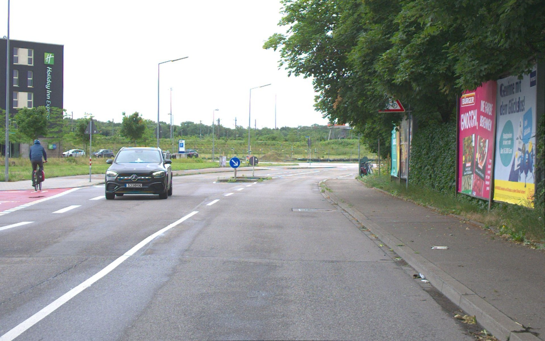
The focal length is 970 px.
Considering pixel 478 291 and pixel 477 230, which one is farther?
pixel 477 230

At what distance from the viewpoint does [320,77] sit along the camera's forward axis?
31.3 meters

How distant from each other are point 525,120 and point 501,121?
6.96ft

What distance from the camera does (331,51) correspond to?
1120 inches

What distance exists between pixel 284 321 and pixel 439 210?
14700 mm

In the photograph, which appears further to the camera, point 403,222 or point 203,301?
point 403,222

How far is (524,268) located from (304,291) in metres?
3.00

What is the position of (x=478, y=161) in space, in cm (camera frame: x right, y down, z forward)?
(490, -12, 2292)

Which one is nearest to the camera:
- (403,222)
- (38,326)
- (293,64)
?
(38,326)

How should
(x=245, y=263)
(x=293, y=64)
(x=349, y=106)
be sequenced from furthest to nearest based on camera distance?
(x=349, y=106)
(x=293, y=64)
(x=245, y=263)

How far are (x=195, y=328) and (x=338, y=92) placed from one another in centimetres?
2313

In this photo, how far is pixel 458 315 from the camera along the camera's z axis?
931 cm

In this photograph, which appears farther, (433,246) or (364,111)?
(364,111)

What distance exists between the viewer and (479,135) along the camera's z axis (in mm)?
22776

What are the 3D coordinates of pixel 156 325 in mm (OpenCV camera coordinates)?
(-975, 1342, 8309)

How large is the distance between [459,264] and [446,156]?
50.7ft

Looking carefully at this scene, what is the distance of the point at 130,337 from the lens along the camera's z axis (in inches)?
307

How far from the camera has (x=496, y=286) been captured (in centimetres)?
1026

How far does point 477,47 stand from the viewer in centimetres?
1555

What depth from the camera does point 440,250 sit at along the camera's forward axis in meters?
14.0

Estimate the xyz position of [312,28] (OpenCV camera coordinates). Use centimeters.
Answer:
(121, -406, 2863)

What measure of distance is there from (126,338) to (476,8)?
7751mm

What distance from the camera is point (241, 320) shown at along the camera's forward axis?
28.4 feet
